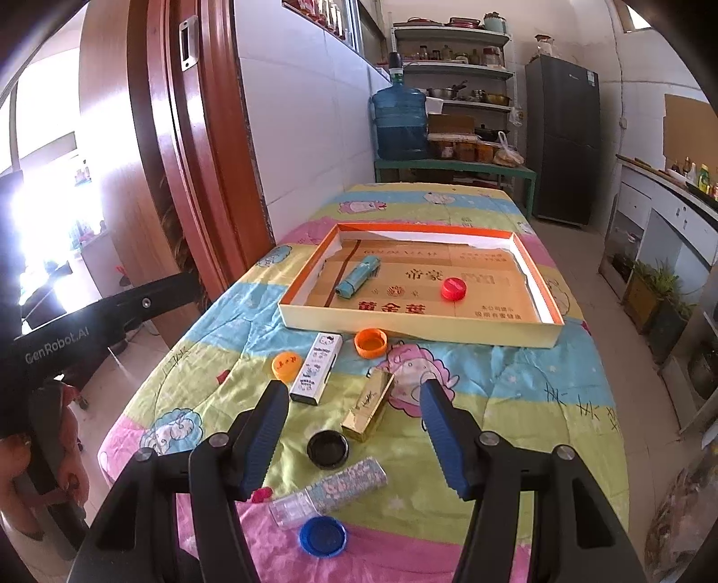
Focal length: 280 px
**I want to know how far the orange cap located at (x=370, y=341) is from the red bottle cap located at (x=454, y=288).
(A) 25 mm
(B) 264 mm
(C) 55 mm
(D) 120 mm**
(D)

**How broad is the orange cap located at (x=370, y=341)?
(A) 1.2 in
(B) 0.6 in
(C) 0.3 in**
(A)

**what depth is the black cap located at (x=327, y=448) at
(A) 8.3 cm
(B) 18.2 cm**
(B)

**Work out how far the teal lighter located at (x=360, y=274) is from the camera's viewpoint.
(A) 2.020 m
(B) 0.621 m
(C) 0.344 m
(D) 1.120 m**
(C)

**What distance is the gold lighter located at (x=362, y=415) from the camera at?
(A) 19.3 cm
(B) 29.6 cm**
(A)

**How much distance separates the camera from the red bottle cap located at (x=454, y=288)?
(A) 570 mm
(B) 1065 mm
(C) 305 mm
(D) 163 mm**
(C)

